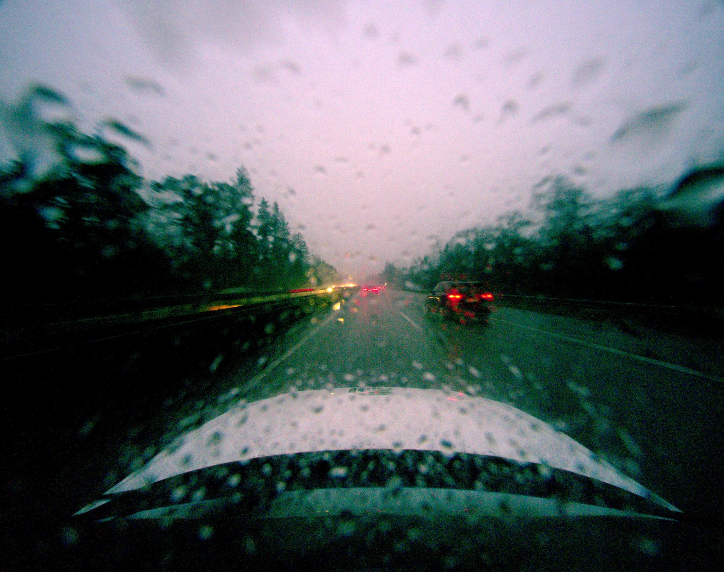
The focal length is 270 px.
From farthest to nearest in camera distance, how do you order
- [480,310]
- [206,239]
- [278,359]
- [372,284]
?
[206,239] → [372,284] → [480,310] → [278,359]

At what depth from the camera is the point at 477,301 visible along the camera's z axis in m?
9.22

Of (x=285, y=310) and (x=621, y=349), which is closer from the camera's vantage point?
(x=621, y=349)

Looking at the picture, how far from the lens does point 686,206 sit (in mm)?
16073

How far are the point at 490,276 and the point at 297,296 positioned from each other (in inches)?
421

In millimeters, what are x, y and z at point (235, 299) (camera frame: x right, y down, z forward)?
(-3801, 442, 7812)

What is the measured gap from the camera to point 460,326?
9275 mm

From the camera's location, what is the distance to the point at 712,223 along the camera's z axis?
15635 mm

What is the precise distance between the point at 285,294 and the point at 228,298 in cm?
563

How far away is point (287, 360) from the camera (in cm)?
584

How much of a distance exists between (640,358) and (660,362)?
0.47 m

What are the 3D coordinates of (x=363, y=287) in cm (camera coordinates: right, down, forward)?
(-43, 37, 2964)

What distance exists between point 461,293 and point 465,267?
87cm

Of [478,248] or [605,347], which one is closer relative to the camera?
[605,347]

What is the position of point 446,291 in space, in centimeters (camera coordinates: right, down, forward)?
(274, 23, 938)

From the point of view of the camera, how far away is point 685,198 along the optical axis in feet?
53.5

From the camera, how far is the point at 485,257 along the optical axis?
30.3 ft

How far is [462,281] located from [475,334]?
6.04 ft

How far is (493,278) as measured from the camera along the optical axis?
9158mm

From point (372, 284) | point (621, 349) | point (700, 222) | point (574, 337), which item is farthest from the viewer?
point (372, 284)

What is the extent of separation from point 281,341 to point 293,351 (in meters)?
1.09

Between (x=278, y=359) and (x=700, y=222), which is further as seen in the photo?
(x=700, y=222)

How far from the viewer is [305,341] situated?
763 centimetres
